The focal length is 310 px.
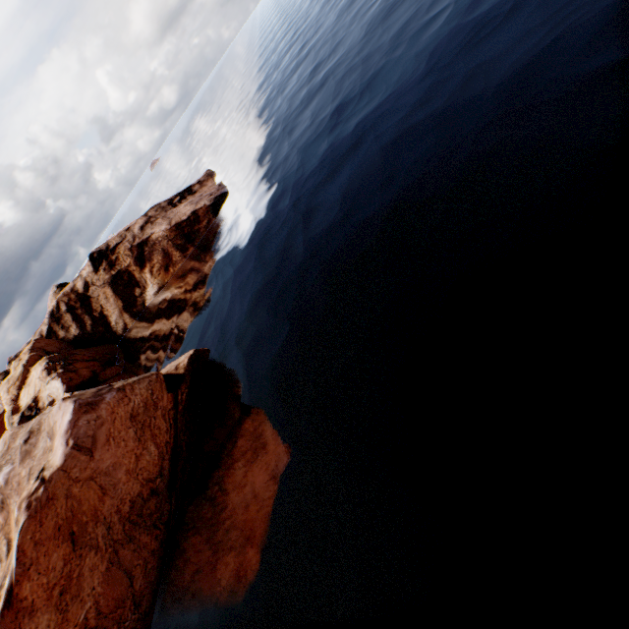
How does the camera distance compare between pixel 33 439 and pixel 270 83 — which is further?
pixel 270 83

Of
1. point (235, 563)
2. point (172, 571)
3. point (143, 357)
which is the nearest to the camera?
point (235, 563)

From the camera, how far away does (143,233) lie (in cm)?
4559

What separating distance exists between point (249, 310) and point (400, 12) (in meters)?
33.7

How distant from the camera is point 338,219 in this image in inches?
845

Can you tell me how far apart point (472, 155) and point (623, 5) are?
26.1 feet

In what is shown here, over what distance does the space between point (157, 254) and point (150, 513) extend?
36.9m

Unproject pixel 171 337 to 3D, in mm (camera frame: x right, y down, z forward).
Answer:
(-15502, 2504, 34094)

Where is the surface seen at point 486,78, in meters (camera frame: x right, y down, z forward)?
(9.62, -13.19, 17.55)

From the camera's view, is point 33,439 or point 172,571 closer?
point 172,571

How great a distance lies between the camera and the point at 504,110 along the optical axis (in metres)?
15.5

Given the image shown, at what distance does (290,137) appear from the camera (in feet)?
124

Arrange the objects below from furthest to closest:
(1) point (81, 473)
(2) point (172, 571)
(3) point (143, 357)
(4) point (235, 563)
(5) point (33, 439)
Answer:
(3) point (143, 357), (5) point (33, 439), (2) point (172, 571), (1) point (81, 473), (4) point (235, 563)

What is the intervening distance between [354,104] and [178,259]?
30.9 metres

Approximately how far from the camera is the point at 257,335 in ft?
71.5

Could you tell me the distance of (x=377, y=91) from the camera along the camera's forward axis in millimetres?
26625

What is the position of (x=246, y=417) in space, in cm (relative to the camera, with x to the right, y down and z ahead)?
(-400, 602, 1842)

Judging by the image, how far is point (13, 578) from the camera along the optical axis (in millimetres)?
13078

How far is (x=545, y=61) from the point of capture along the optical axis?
1509 cm

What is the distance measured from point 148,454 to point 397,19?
43340 millimetres

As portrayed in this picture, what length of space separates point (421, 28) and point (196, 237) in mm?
34198

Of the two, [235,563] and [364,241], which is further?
[364,241]

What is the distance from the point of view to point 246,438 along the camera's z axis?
57.5 ft
